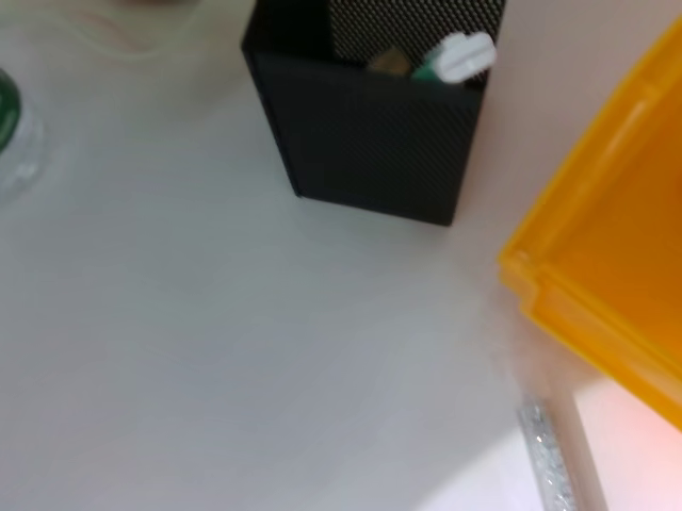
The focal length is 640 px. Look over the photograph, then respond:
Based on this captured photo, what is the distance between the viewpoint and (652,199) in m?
0.274

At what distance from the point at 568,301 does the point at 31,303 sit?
220 millimetres

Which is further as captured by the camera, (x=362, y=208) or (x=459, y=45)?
(x=362, y=208)

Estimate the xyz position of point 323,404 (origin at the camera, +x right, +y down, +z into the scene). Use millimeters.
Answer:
(-10, 59, 259)

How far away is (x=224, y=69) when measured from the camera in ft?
1.032

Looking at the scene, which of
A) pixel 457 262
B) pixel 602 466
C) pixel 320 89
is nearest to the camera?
pixel 320 89

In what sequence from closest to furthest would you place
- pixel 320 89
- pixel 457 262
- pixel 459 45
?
pixel 459 45 < pixel 320 89 < pixel 457 262

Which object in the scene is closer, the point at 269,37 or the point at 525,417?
the point at 269,37

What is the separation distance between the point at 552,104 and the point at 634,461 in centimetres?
15.6

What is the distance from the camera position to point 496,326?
265 millimetres

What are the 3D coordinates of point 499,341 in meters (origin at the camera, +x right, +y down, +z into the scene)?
(0.061, 0.034, 0.263)

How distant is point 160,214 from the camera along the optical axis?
11.46 inches

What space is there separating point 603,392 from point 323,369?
11.0cm

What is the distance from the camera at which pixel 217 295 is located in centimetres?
27.7

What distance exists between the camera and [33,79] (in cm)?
32.0

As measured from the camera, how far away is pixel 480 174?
28.7 cm

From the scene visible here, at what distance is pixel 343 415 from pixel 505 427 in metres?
0.063

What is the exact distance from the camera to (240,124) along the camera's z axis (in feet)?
0.998

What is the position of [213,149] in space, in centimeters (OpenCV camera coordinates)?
(-6.2, -5.0, 30.0)

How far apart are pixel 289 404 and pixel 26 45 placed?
0.227 meters

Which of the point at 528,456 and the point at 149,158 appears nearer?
the point at 528,456

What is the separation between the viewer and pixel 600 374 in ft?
0.839

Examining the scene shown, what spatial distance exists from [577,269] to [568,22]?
12.5 centimetres
